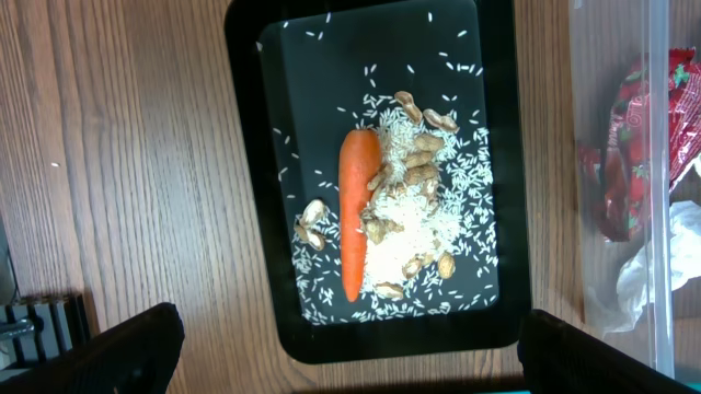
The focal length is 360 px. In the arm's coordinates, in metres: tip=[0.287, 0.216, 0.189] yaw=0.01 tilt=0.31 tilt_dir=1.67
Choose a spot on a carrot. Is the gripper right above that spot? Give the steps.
Carrot: at (362, 157)
Going straight down, the gripper lands at: (357, 211)
Error right in the picture ~ 0.002 m
Error up in the picture ~ 0.040 m
Picture right, in the arm's axes = (cos(yaw), sin(yaw)) = (cos(0.01), sin(0.01)) = (1.000, 0.010)
Picture up, in the arm's axes = (-sin(yaw), cos(yaw)) = (-0.010, 1.000)
Move = error right * picture right + error up * picture up = 0.002 * (1.000, 0.010) + 0.040 * (-0.010, 1.000) = (0.002, 0.040) m
New position = tip + move = (0.287, 0.216) + (0.002, 0.040) = (0.289, 0.256) m
Distance to move = sqrt(0.002**2 + 0.040**2) = 0.040 m
Lined up (within 0.02 m)? 0.040 >= 0.02, so no
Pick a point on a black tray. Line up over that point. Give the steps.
Black tray: at (483, 328)
Going straight down, the gripper lands at: (357, 211)
Error right in the picture ~ 0.106 m
Error up in the picture ~ -0.101 m
Picture right, in the arm's axes = (cos(yaw), sin(yaw)) = (cos(0.01), sin(0.01)) = (1.000, 0.010)
Picture up, in the arm's axes = (-sin(yaw), cos(yaw)) = (-0.010, 1.000)
Move = error right * picture right + error up * picture up = 0.106 * (1.000, 0.010) + (-0.101) * (-0.010, 1.000) = (0.107, -0.100) m
New position = tip + move = (0.287, 0.216) + (0.107, -0.100) = (0.394, 0.116) m
Distance to move = sqrt(0.107**2 + (-0.100)**2) = 0.146 m
Lined up before moving (within 0.02 m)? 0.146 >= 0.02, so no
